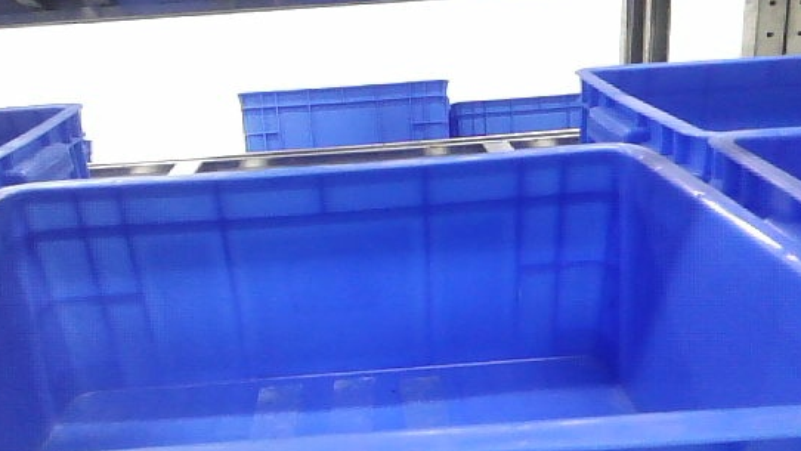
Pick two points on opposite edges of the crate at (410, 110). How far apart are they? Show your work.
Actual span ≈ 39.6 cm
Edges: (243, 122), (448, 109)
Span in the image = √((448 − 243)² + (122 − 109)²) = 205 px
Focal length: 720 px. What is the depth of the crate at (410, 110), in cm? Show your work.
Distance = focal length × actual span / span in the image = 720 × 39.6 / 205 = 139.1 cm
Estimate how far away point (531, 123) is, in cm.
169.0
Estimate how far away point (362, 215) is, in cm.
48.7
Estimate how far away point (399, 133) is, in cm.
141.9
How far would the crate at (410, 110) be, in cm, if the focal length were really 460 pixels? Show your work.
Distance = focal length × actual span / span in the image = 460 × 39.6 / 205 = 88.9 cm
